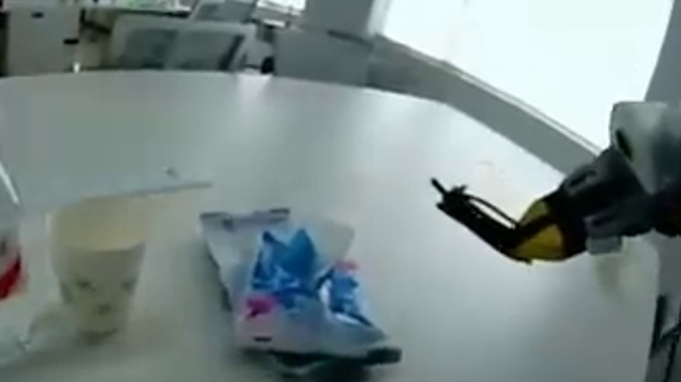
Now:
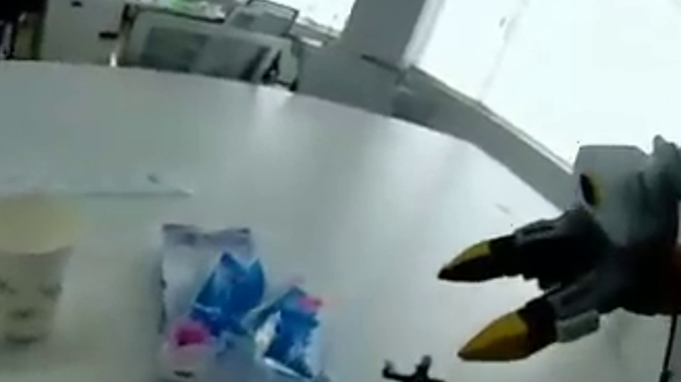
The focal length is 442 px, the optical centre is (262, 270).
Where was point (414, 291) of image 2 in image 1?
[423, 249]
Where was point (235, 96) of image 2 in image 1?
[220, 86]
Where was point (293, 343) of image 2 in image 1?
[344, 301]
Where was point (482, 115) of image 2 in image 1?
[451, 74]
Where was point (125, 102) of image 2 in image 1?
[125, 105]
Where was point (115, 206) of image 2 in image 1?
[148, 203]
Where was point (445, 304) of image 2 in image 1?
[455, 255]
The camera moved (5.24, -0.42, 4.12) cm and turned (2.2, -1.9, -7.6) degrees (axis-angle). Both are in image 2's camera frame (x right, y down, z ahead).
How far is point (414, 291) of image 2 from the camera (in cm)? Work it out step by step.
Match in image 1: (423, 249)
Lens distortion: too large to triangulate
Estimated depth ≈ 46.3 cm
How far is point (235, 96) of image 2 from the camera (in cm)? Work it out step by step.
Match in image 1: (220, 86)
Lens distortion: too large to triangulate
Estimated depth ≈ 82.8 cm
